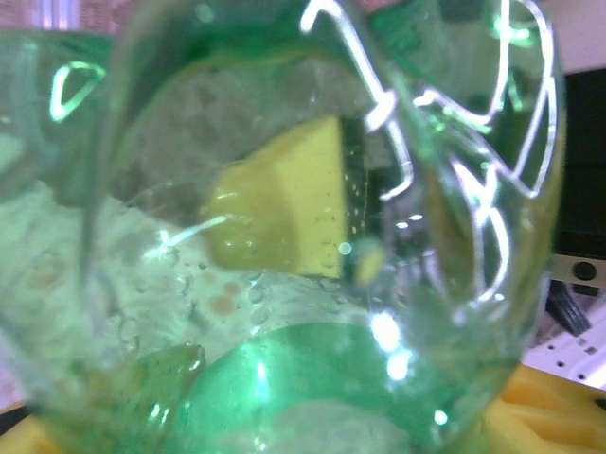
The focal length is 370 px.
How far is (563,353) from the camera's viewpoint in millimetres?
364

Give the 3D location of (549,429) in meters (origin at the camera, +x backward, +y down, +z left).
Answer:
(-0.057, 0.032, -0.038)

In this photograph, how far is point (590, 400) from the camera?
0.06 m

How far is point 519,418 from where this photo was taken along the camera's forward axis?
0.204 feet

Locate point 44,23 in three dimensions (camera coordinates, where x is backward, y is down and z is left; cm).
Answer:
(-56.4, -31.6, 40.5)

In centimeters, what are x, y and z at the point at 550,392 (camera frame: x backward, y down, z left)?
(-6.7, 3.0, -4.5)

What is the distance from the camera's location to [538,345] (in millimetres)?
378

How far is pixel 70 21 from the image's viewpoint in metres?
0.58

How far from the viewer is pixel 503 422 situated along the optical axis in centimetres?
5.9

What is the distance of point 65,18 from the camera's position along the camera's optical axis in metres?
0.58

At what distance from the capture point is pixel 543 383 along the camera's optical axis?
0.07 meters

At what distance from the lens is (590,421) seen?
57 mm
